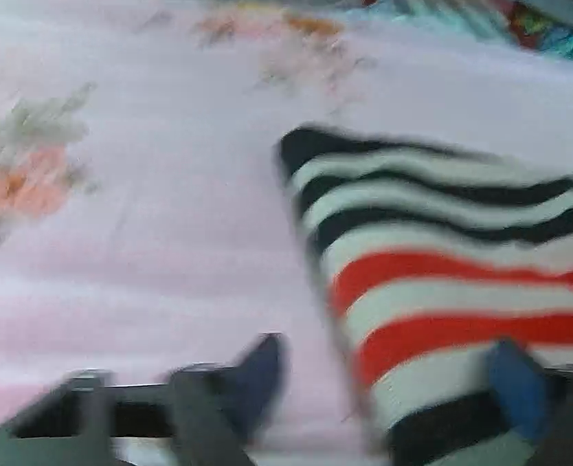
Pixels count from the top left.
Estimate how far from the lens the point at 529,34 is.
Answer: Estimated at 1.350 metres.
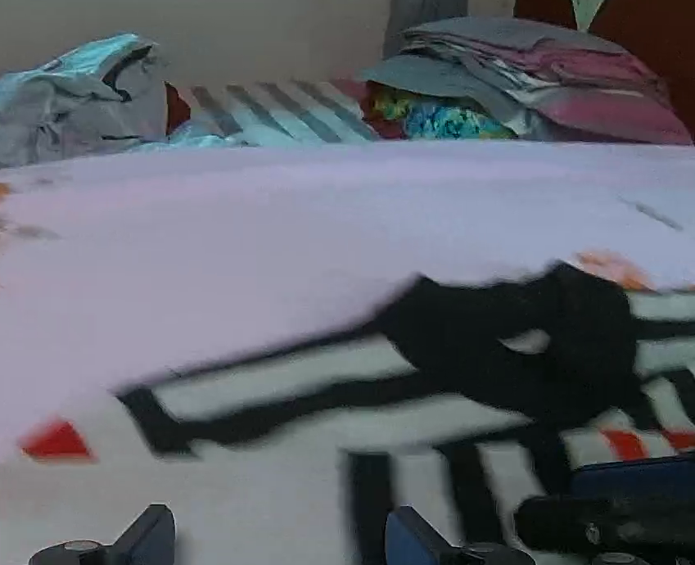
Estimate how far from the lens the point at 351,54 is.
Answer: Estimated at 1.869 metres.
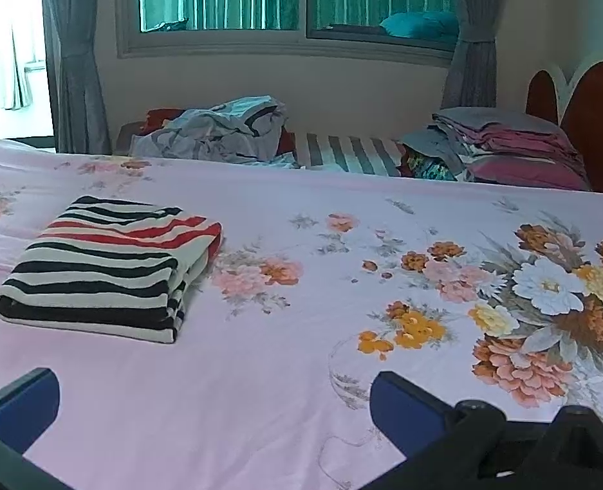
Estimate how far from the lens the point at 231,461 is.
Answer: Estimated at 0.360 metres.
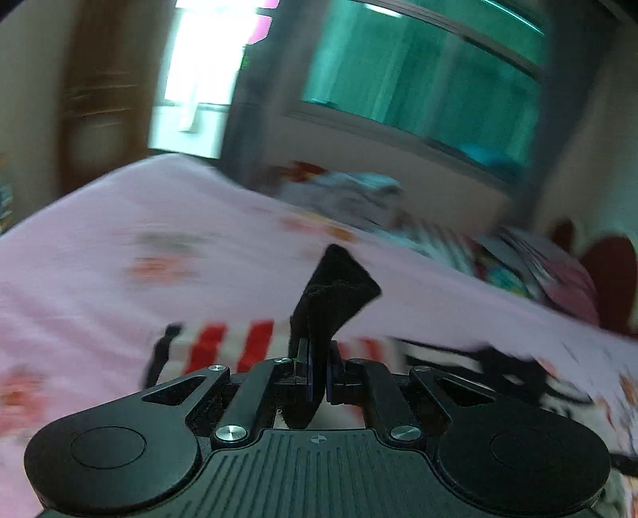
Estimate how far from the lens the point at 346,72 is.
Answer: Estimated at 1.606 metres.
